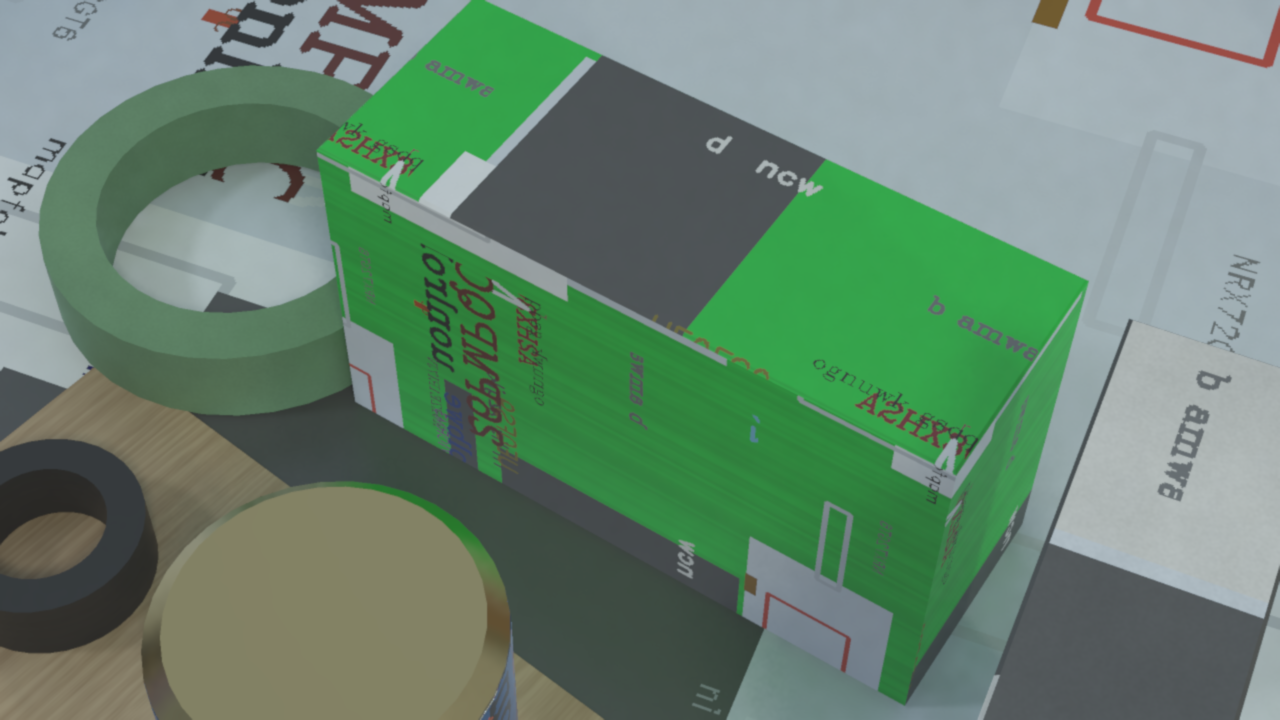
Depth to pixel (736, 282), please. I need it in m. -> ~0.463 metres.
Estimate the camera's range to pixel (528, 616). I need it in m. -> ~0.523 metres.
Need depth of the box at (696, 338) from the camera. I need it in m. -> ~0.453 metres.
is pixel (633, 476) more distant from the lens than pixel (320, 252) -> No.
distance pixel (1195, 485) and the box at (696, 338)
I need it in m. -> ~0.135 metres.
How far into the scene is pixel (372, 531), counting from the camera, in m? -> ~0.391 metres.
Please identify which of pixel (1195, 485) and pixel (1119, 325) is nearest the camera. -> Pixel (1195, 485).
